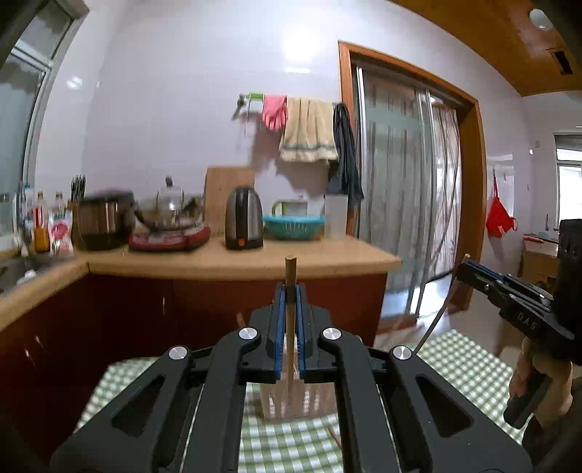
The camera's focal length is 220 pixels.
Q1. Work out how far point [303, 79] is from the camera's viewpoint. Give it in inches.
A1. 43.6 in

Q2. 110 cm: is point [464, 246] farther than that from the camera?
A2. yes

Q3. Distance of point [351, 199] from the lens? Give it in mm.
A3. 1165 mm

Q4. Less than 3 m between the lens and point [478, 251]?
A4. yes

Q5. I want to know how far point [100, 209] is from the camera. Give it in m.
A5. 0.641 m

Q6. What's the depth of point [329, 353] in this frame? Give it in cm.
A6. 7.2 cm

